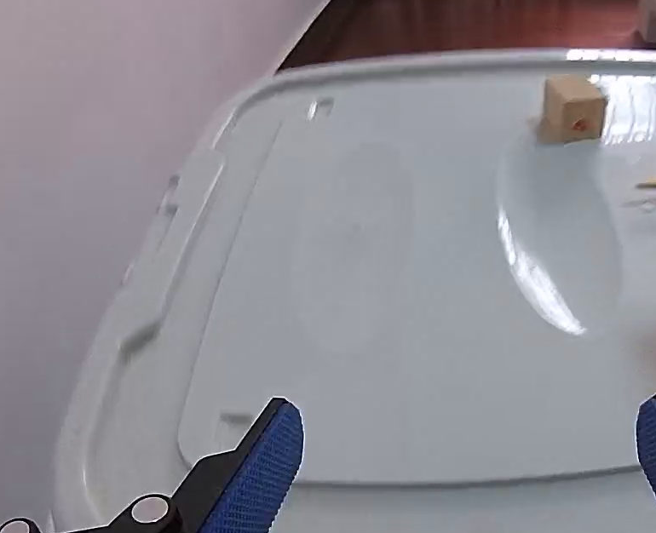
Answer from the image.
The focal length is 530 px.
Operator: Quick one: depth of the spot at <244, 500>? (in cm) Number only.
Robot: 8.8
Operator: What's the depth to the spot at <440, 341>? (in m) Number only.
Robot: 0.241
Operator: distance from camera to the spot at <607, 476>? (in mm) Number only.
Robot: 173
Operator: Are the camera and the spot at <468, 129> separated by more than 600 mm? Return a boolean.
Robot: False
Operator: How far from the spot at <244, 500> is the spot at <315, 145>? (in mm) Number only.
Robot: 327
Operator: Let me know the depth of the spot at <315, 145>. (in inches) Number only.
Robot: 15.3
